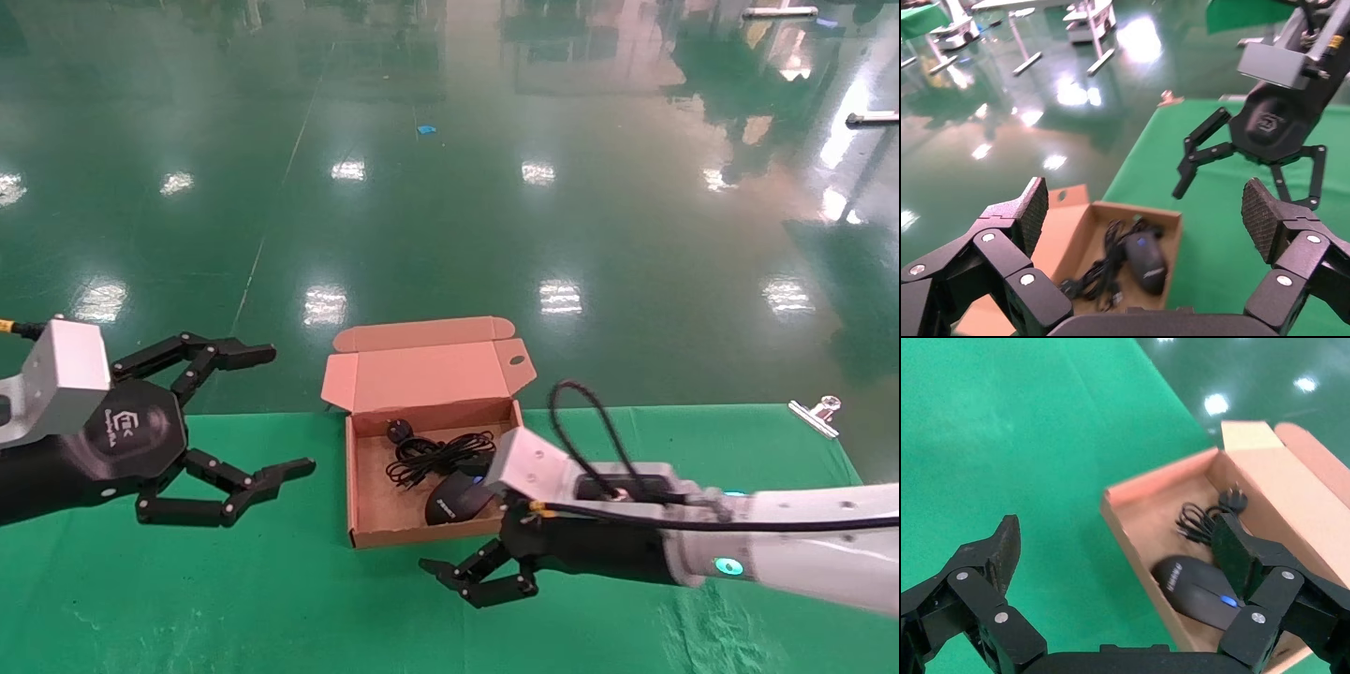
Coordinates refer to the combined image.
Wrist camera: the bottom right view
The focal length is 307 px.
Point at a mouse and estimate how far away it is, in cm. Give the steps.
Location: (1193, 590)
Edge pixels: (1184, 615), (1209, 564)
Size in pixels = √((1209 − 1184)² + (615 − 564)²) = 57 px
Physical size ≈ 6.1 cm
Distance from the camera = focal length × physical size ÷ size in pixels = 307 × 6.1 ÷ 57 = 32.9 cm
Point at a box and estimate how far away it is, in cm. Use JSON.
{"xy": [1150, 481], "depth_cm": 36.1}
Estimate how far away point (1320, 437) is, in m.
0.491
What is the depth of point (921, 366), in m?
0.485
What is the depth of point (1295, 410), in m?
0.520
